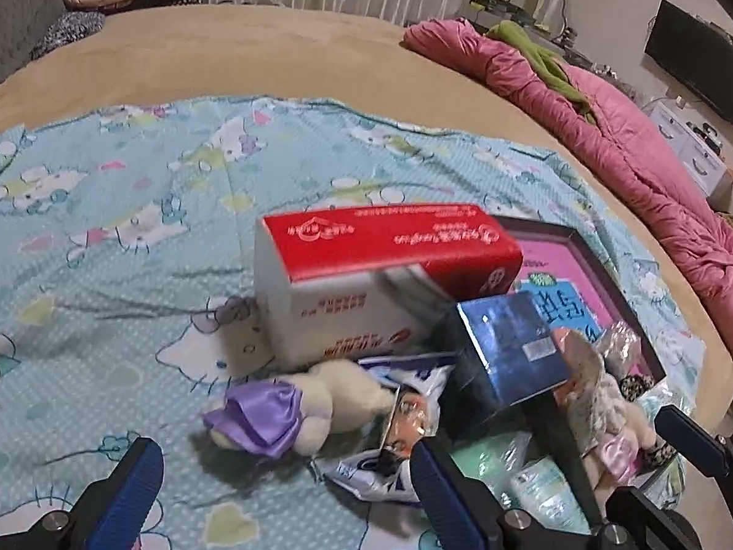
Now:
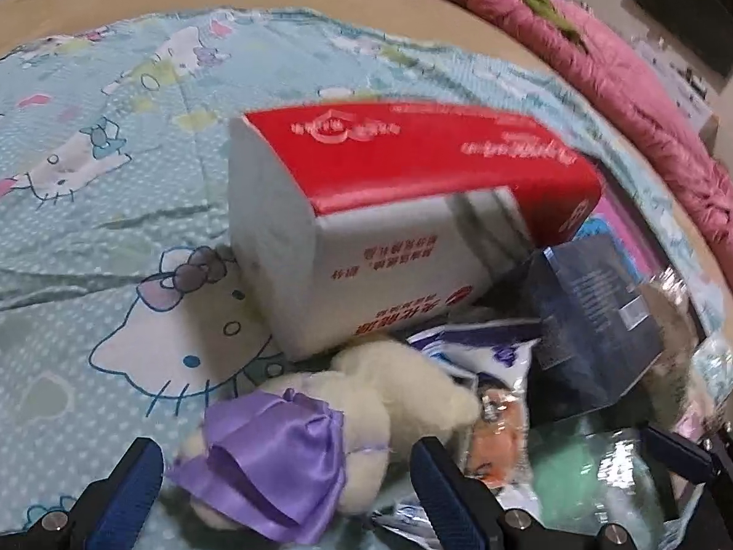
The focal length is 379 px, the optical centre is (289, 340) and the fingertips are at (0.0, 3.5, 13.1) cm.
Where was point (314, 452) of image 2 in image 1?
[282, 408]
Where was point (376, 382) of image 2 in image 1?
[326, 379]
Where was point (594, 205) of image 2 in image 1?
[515, 270]
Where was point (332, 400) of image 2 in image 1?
[297, 384]
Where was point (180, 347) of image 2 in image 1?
[214, 356]
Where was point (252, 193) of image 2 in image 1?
[265, 266]
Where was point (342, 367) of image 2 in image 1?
[310, 372]
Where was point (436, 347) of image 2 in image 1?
[383, 370]
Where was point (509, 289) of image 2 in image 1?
[440, 333]
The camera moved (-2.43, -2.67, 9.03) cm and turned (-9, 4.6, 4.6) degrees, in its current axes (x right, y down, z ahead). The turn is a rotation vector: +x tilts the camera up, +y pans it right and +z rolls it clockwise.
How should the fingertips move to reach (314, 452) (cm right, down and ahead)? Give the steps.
Match in image 1: (282, 408)
Lens distortion: small
Without the rotation = (282, 408) rotated by (9, -4.6, -4.6) degrees = (255, 349)
Shift in y = 349 − 452 = -103 px
Pixels from centre = 349 − 340 = 9 px
Depth = (focal length × move down − pixels from centre × move ahead) ÷ shift = (379 × (-2.67) − 9 × 9.03) ÷ (-103) = (-1011.93 − 81.27) ÷ (-103) = -1093.2 ÷ (-103) = 10.6 cm
Right of the camera = (x − centre x) × depth ÷ focal length = (314 − 289) × 10.6 ÷ 379 = 0.7 cm
Down from the camera = (y − centre y) × depth ÷ focal length = (452 − 340) × 10.6 ÷ 379 = 3.1 cm
From the fingertips = (right, down, depth) − fingertips = (0.7, 3.1, 10.6) − (0.0, 3.5, 13.1) = (0.7, -0.4, -2.5) cm
Between the fingers? yes
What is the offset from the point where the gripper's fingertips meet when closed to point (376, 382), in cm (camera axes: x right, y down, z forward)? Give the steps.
Match in image 1: (326, 379)
Lens distortion: small
Without the rotation = (326, 379) rotated by (9, -4.6, -4.6) degrees = (296, 317)
Shift in x = 296 − 376 = -80 px
Pixels from centre = 296 − 289 = 7 px
Depth = (focal length × move right − pixels from centre × move ahead) ÷ shift = (379 × (-2.43) − 7 × 9.03) ÷ (-80) = (-920.97 − 63.21) ÷ (-80) = -984.18 ÷ (-80) = 12.3 cm
Right of the camera = (x − centre x) × depth ÷ focal length = (376 − 289) × 12.3 ÷ 379 = 2.8 cm
Down from the camera = (y − centre y) × depth ÷ focal length = (382 − 340) × 12.3 ÷ 379 = 1.4 cm
From the fingertips = (right, down, depth) − fingertips = (2.8, 1.4, 12.3) − (0.0, 3.5, 13.1) = (2.8, -2.1, -0.8) cm
Between the fingers? no
